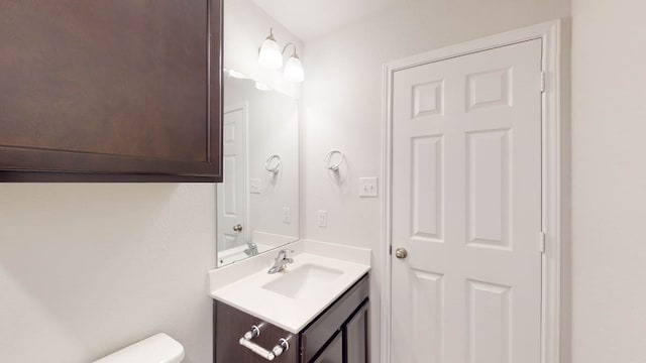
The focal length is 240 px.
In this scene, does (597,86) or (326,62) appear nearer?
(597,86)

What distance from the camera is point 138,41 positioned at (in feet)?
2.10

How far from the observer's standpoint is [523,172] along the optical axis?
115 centimetres

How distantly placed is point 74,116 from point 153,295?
730 mm

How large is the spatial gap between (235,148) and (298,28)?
0.98m

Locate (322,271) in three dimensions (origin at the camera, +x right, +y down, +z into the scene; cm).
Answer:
(0, 58, 154)

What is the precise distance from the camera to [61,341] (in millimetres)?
733

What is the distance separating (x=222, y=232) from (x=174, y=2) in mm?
938

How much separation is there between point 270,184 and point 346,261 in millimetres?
722

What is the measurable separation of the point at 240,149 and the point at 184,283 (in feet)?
2.33

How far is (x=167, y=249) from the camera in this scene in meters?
0.99

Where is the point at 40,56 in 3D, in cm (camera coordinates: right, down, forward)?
(-58, -25, 49)

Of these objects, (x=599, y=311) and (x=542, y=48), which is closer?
(x=599, y=311)

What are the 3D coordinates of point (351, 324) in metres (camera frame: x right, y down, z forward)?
(0.15, 0.77, 1.30)

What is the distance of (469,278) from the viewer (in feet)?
4.12

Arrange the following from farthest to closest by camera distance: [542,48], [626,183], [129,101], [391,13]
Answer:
1. [391,13]
2. [542,48]
3. [129,101]
4. [626,183]

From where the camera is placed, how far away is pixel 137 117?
2.09ft

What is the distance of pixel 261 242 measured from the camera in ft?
4.83

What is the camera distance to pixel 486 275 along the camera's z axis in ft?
4.00

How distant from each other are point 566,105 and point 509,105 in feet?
0.67

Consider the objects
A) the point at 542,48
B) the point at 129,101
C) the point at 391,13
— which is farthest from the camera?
the point at 391,13

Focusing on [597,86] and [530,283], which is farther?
[530,283]

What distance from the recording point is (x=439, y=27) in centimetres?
134
